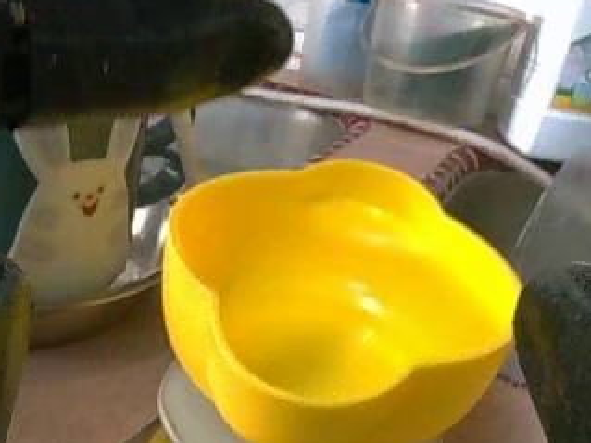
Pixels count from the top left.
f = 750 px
The spot at (97, 15) is how far from the small metal dish at (86, 304)? Roughly is fine. Use a full sentence. Answer: Going straight from the small metal dish at (86, 304) to the spot at (97, 15) covers 144 mm.
Which is the far one, the small metal dish at (86, 304) or the spot at (532, 104)? Use a full sentence. Answer: Comparing the spot at (532, 104) and the small metal dish at (86, 304), the more distant object is the spot at (532, 104).
what is distance between the spot at (112, 425) and the spot at (336, 91)
Roughly is fine. Use a full sentence. Answer: The spot at (112, 425) and the spot at (336, 91) are 460 mm apart.
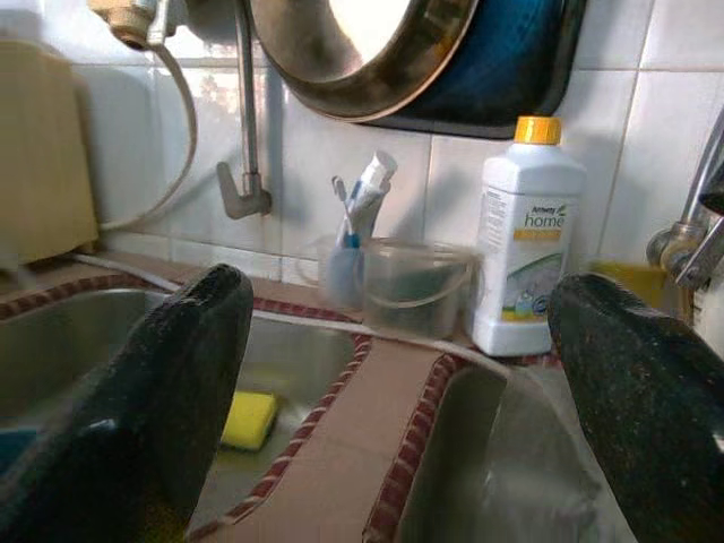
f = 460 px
The spot at (628, 179) is how far from the spot at (105, 51)? Roughly is fine. Use a full sentence. Answer: Going straight from the spot at (105, 51) to the spot at (628, 179) covers 674 mm.
Which is the far one, the spot at (69, 335) or the spot at (450, 75)? Use a full sentence. Answer: Comparing the spot at (450, 75) and the spot at (69, 335), the more distant object is the spot at (69, 335).
what is distance between the spot at (717, 89) and the spot at (562, 205)
Roughly is fine. Use a full sentence. Answer: The spot at (717, 89) and the spot at (562, 205) are 179 mm apart.
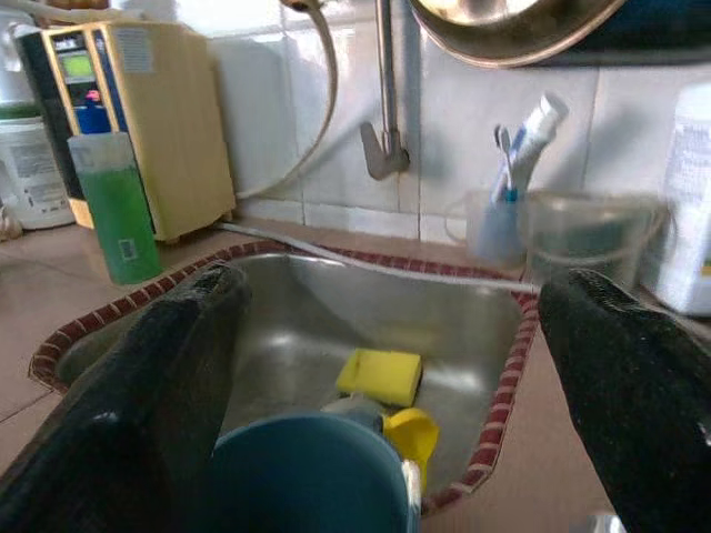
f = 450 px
The spot at (454, 493) is how far from the yellow sponge at (380, 375)? Roughly is fine. Use a full sentence. Answer: Going straight from the yellow sponge at (380, 375) to the spot at (454, 493) covers 298 mm.
Which is the far one, the spot at (454, 493) or the spot at (326, 345)? Use a full sentence. Answer: Comparing the spot at (326, 345) and the spot at (454, 493), the more distant object is the spot at (326, 345).
what is distance between the spot at (209, 147) and the spot at (449, 71)
Roughly is fine. Use a full sentence. Answer: The spot at (209, 147) and the spot at (449, 71) are 351 mm apart.
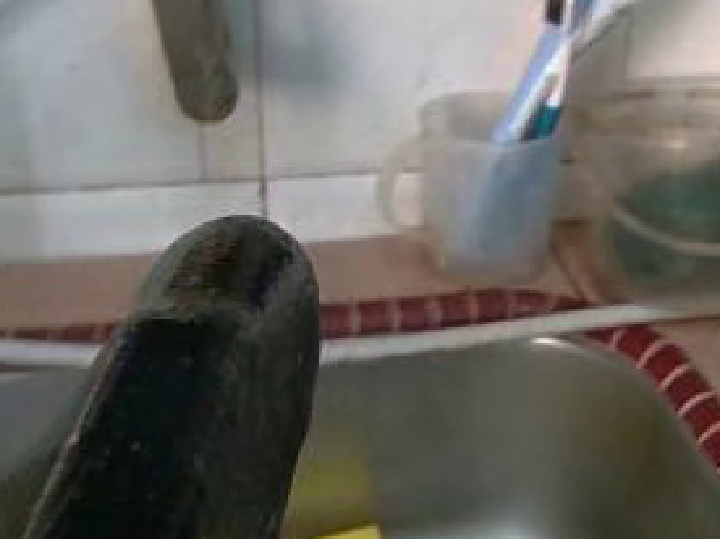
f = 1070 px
The spot at (682, 372) is how far from the spot at (543, 456)? Roughly is fine. Use a full sentence. Answer: Going straight from the spot at (543, 456) to the spot at (682, 372) covers 86 mm.
what is distance between the spot at (66, 40) and the spot at (671, 438)
Roughly is fine. Use a full sentence. Answer: The spot at (66, 40) and the spot at (671, 438) are 319 mm apart.
